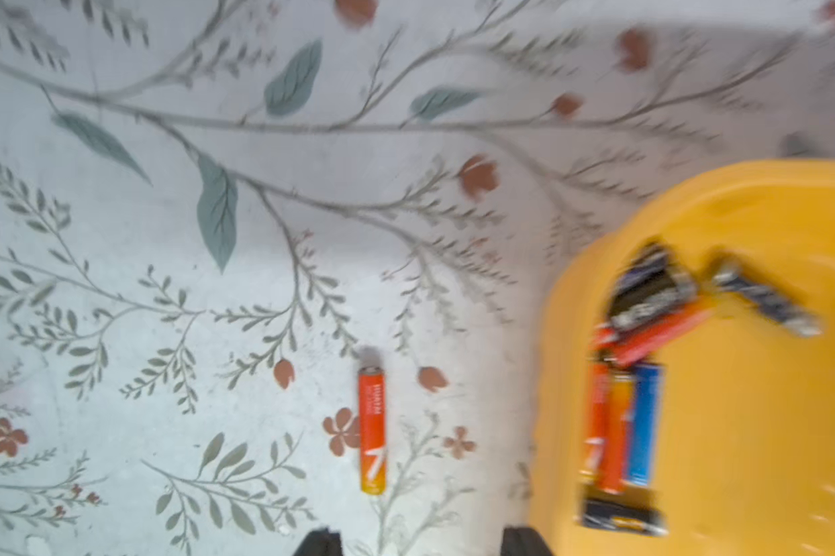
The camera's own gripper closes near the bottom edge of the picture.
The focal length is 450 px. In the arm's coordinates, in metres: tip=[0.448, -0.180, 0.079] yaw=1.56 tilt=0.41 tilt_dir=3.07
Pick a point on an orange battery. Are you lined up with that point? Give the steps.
Orange battery: pixel (371, 432)
Where the gripper would land: (431, 425)
Offset right in the image ≈ -0.022 m
Offset up in the image ≈ 0.000 m
Image right, in the arm's axes = (cos(yaw), sin(yaw)) = (cos(1.56), sin(1.56)) = (0.011, 1.000)
Image up, in the arm's axes = (-sin(yaw), cos(yaw)) = (-1.000, 0.011)
Move = offset right × image right + offset up × image up = -0.022 × (0.011, 1.000) + 0.000 × (-1.000, 0.011) = (0.000, -0.022) m
New position = tip + move = (0.448, -0.180) + (0.000, -0.022) = (0.448, -0.202) m
Length of the move = √(0.000² + (-0.022)²) = 0.022 m
Lined up (within 0.02 m)? 0.022 ≥ 0.02, so no
